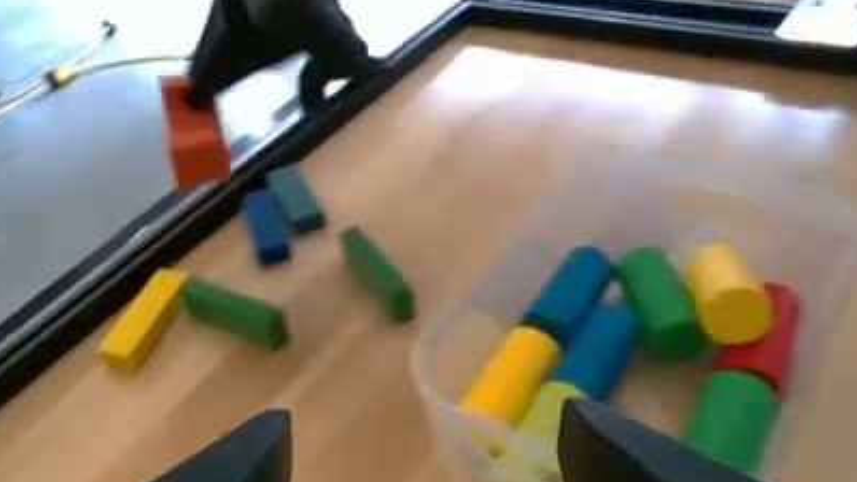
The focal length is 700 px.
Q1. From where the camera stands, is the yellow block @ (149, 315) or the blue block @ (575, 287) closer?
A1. The blue block.

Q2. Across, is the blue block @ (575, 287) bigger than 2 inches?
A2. No.

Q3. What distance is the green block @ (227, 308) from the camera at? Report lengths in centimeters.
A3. 42.8 centimeters.

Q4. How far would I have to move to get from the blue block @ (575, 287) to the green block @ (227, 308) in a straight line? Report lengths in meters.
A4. 0.203 meters.

